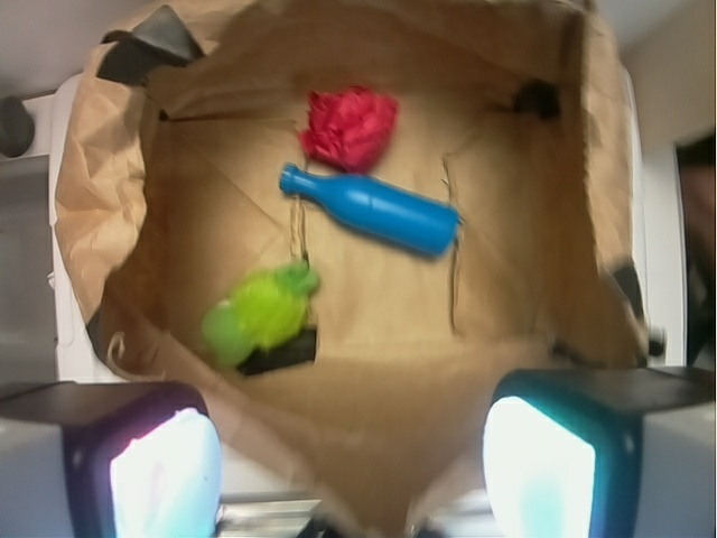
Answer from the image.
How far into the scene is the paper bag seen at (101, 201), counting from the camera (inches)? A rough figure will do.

About 5 inches

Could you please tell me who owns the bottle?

I'm sorry, but I can't tell from the photo who owns the bottle.

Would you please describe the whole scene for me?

The camera looks down at a creased brown paper surface with raised, crumpled edges, on which a few colourful items are lying. There is a crumpled red item, a blue bottle and a blurry bright green object with a black patch beside it. Two gripper fingers with brightly glowing faces are visible at the lower left and lower right.

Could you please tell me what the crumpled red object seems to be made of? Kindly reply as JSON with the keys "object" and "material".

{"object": "crumpled red object", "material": "paper"}

